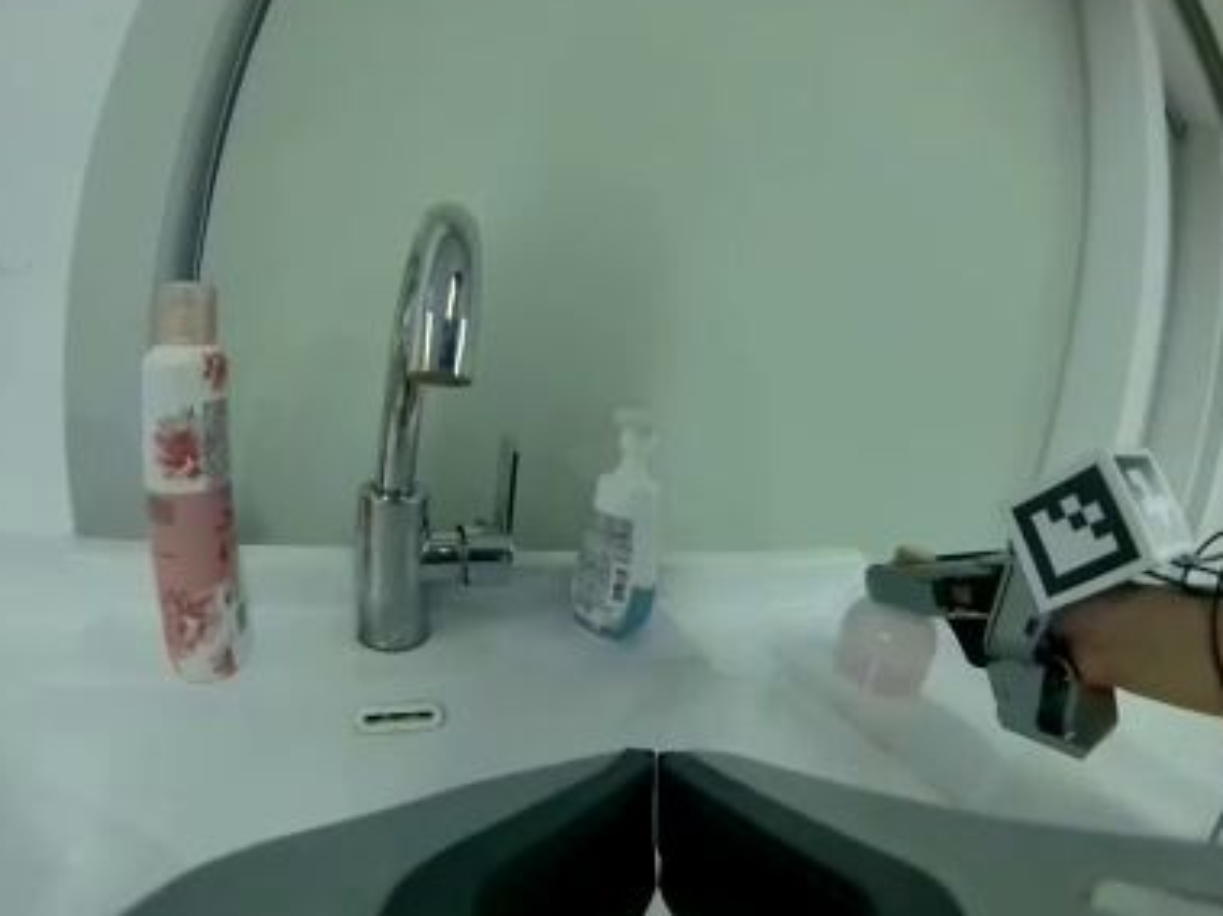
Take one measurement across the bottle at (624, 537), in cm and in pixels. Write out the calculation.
Real span ≈ 15.5 cm
Endpoints: (603, 632), (651, 425)
Span in the image = sqrt((651 - 603)^2 + (632 - 425)^2) = 212 px
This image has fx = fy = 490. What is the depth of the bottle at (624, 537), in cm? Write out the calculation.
Distance = focal length * real span / span in the image = 490 * 15.5 / 212 = 35.8 cm
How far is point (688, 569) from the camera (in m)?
0.460
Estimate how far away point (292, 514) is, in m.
0.432
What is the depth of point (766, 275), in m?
0.577
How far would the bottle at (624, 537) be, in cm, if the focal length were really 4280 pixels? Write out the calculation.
Distance = focal length * real span / span in the image = 4280 * 15.5 / 212 = 312.9 cm
